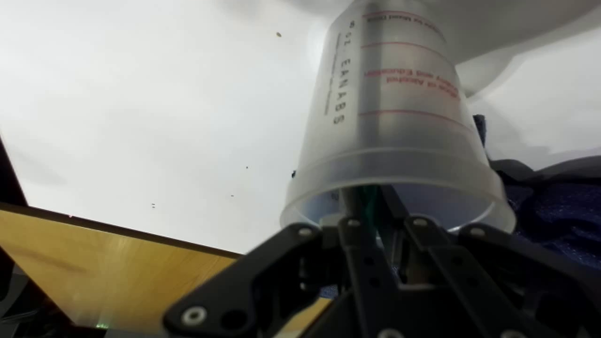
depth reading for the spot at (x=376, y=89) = 140 mm
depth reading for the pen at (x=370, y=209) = 150 mm
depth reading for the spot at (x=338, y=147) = 131 mm
